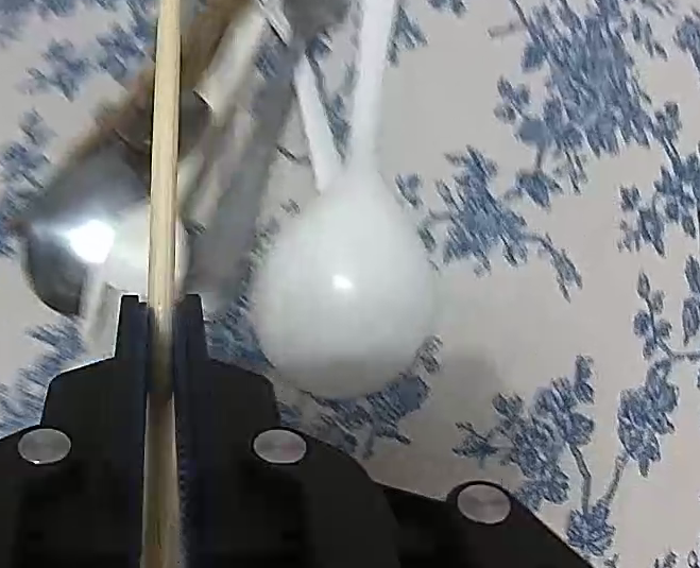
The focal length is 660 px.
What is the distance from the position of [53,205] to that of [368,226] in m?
0.101

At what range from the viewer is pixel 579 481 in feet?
0.642

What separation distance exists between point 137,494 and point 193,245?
134mm

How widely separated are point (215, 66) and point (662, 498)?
224 millimetres

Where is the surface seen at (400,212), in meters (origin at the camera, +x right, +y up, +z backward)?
(0.016, 0.021, -0.199)

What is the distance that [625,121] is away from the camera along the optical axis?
25.6 centimetres

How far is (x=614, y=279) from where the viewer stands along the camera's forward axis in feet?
0.739

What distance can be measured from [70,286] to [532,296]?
15.0 centimetres

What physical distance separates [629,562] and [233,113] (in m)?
0.208

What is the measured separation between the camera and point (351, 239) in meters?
0.189

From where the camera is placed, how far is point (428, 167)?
0.754ft

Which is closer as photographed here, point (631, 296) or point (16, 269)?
point (16, 269)

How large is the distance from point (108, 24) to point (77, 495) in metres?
0.213

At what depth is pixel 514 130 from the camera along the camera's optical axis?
24.3 centimetres

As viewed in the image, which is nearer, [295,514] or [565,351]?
[295,514]

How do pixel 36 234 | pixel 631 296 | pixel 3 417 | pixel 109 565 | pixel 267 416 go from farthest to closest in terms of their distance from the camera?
1. pixel 631 296
2. pixel 36 234
3. pixel 3 417
4. pixel 267 416
5. pixel 109 565

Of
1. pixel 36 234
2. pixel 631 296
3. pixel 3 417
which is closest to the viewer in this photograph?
pixel 3 417

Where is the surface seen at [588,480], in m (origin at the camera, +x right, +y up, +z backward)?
(0.080, -0.064, -0.196)

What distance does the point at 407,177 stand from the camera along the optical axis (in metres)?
0.227

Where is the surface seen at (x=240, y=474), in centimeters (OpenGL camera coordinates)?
(-1.3, -2.5, -8.4)

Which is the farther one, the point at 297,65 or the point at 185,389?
the point at 297,65

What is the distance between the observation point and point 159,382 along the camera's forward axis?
4.72 inches

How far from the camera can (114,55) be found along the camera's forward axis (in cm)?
22.6
